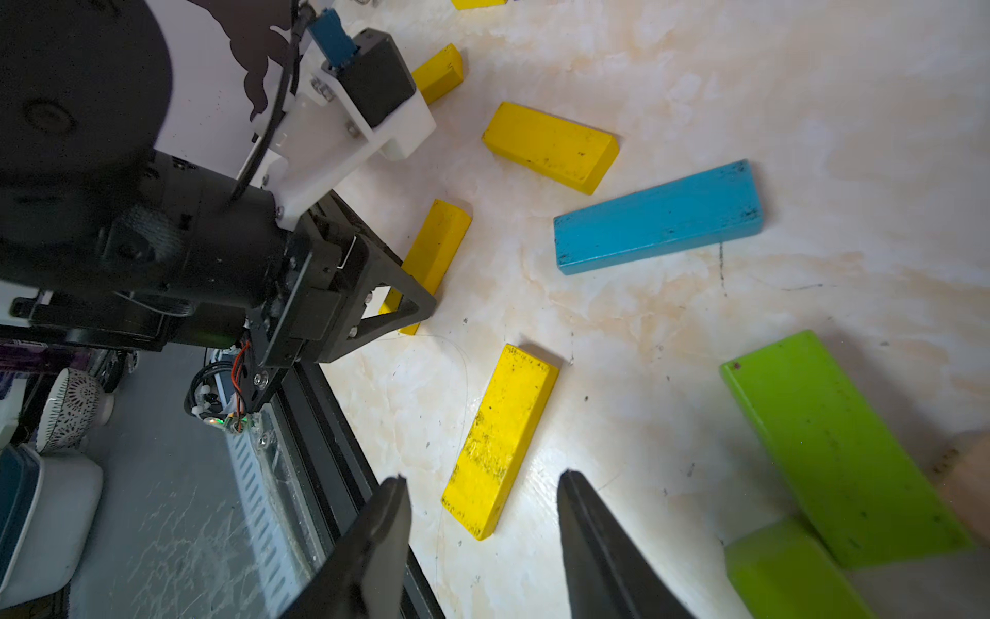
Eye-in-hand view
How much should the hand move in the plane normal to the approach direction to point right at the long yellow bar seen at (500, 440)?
Right 0.9 centimeters, then down 5.7 centimeters
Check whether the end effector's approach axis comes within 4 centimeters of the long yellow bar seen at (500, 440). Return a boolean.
False
